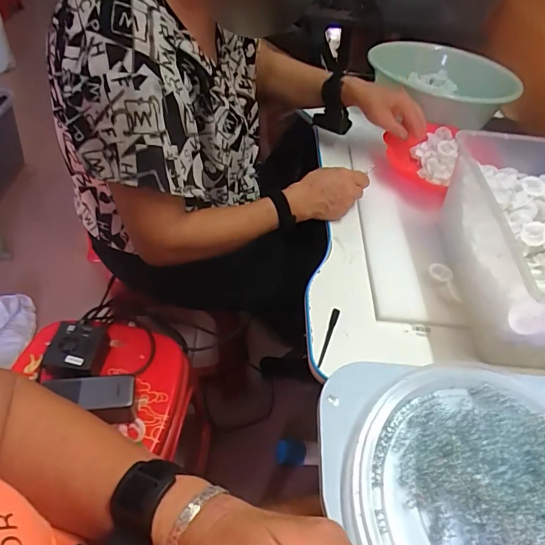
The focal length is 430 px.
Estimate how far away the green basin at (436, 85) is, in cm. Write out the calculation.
Edges: (367, 57), (521, 95)
Actual size ≈ 33.2 cm
Size in the image = √((521 − 367)² + (95 − 57)²) = 159 px
Distance = focal length × actual size ÷ size in the image = 430 × 33.2 ÷ 159 = 89.8 cm
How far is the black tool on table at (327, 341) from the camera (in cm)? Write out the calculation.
Edges: (337, 308), (318, 368)
Actual size ≈ 7.6 cm
Size in the image = √((337 − 318)² + (368 − 308)²) = 63 px
Distance = focal length × actual size ÷ size in the image = 430 × 7.6 ÷ 63 = 51.9 cm
